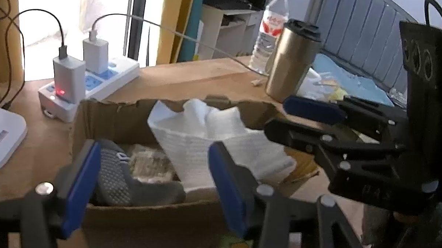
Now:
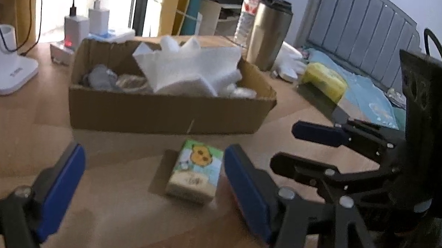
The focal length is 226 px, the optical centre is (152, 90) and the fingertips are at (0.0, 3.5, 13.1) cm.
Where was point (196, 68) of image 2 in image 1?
[240, 159]
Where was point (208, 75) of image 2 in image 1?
[254, 165]
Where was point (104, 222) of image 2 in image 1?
out of view
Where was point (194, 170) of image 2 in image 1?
out of view
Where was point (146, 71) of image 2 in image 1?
[170, 155]
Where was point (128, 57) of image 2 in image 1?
[141, 123]
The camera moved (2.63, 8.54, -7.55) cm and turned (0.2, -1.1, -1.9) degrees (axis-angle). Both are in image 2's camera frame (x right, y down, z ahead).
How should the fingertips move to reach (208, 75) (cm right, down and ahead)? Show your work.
Match in image 1: (254, 165)
Lens distortion: too large to triangulate
Depth by eye ≈ 24.5 cm
Right of the camera = (x − centre x) × depth / focal length = (208 − 152) × 24.5 / 226 = 6.1 cm
Down from the camera = (y − centre y) × depth / focal length = (75 − 90) × 24.5 / 226 = -1.6 cm
Offset = (right, down, depth) − fingertips = (6.1, -1.6, 24.5) − (0.0, 3.5, 13.1) = (6.1, -5.1, 11.4) cm
Is that point where the fingertips would close? no
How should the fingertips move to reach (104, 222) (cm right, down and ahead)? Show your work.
Match in image 1: out of view, so can't triangulate
Depth by eye ≈ 17.2 cm
Right of the camera ≈ -4.3 cm
Down from the camera ≈ 11.8 cm
Offset = (right, down, depth) − fingertips = (-4.3, 11.8, 17.2) − (0.0, 3.5, 13.1) = (-4.3, 8.3, 4.1) cm
Is that point where the fingertips would close? no
